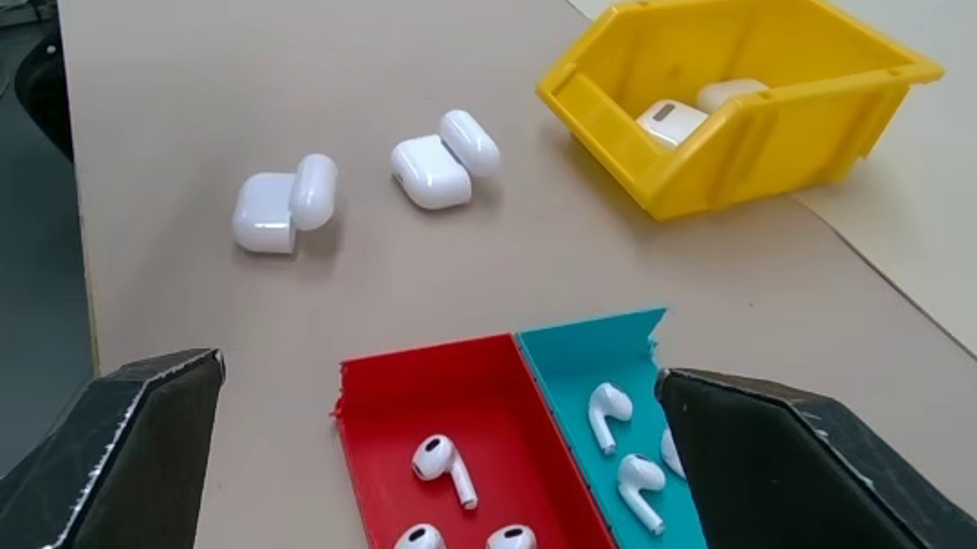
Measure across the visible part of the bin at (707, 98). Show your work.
Actual span ~ 20.4 cm
Edge pixels: (567, 126), (922, 57)
Span in pixels = sqrt((922 - 567)**2 + (126 - 57)**2) = 362 px
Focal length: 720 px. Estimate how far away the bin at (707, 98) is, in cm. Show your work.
Distance = focal length * actual span / span in pixels = 720 * 20.4 / 362 = 40.6 cm
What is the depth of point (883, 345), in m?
0.333
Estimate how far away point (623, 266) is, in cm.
36.1
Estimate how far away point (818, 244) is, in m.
0.380
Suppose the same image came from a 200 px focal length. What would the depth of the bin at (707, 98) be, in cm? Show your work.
Distance = focal length * actual span / span in pixels = 200 * 20.4 / 362 = 11.3 cm
